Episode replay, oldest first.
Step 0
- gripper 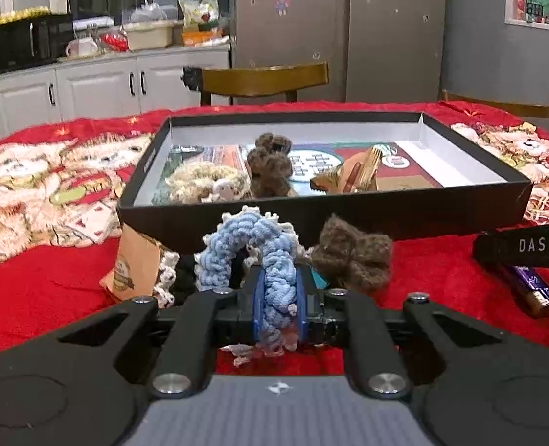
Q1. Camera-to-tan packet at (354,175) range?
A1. 271 millimetres

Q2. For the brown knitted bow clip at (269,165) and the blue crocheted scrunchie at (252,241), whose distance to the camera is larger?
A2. the brown knitted bow clip

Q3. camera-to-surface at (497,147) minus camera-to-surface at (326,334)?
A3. 343 millimetres

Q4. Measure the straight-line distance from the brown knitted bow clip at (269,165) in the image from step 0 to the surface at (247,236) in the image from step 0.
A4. 135 millimetres

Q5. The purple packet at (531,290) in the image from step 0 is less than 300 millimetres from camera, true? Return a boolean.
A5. true

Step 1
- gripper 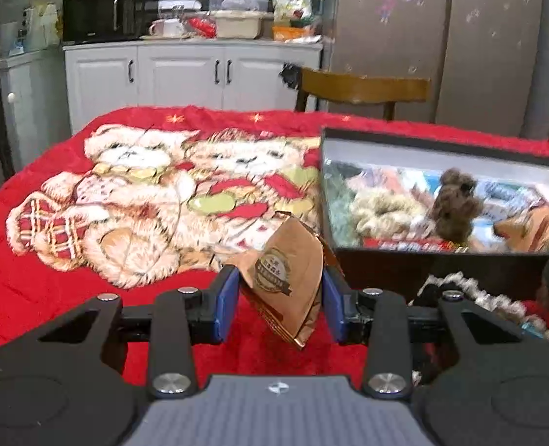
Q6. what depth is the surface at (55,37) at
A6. 1650 millimetres

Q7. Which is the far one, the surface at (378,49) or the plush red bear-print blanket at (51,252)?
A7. the surface at (378,49)

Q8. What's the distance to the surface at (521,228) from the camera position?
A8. 236 millimetres

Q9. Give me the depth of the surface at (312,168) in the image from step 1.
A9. 386 millimetres

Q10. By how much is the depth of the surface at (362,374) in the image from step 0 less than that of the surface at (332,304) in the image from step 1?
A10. 52 millimetres

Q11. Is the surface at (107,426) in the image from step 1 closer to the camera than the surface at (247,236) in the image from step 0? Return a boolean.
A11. true

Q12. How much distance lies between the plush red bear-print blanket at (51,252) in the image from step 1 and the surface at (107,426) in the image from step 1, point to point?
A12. 228 millimetres

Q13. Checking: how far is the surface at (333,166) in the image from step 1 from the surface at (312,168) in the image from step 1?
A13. 26 millimetres

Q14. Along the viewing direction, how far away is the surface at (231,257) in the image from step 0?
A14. 170 millimetres

